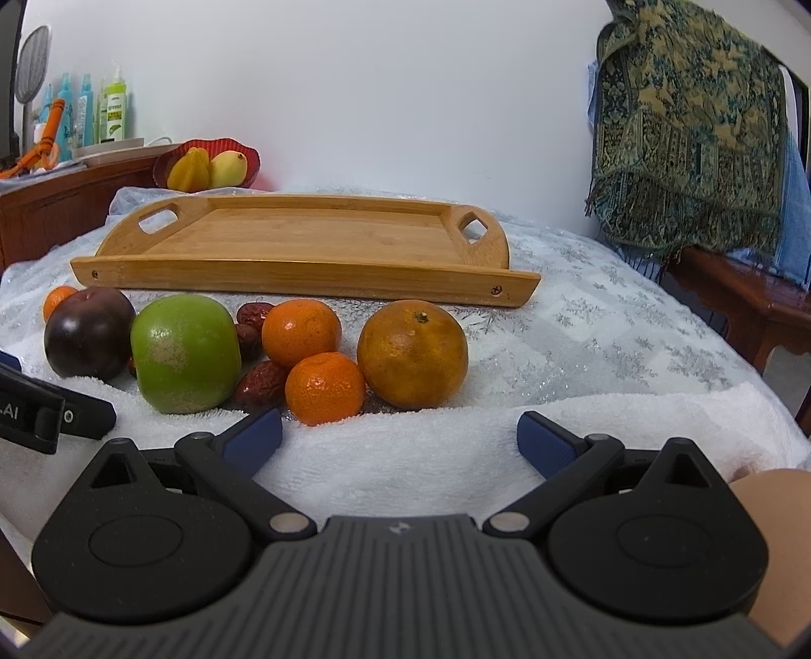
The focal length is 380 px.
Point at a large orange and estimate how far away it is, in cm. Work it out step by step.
Pixel: (412, 346)
Edges: (357, 354), (467, 354)
Size in pixels = 467 - 357 = 110 px
True size ≈ 4.9 cm
Depth = focal length * true size / size in pixels = 380 * 4.9 / 110 = 16.9 cm
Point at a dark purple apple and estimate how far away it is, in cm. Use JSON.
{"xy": [88, 328], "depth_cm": 14.7}
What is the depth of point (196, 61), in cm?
62.3
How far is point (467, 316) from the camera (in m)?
0.250
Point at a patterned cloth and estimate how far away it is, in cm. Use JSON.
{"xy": [671, 72], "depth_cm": 49.0}
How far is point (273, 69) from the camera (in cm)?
64.5
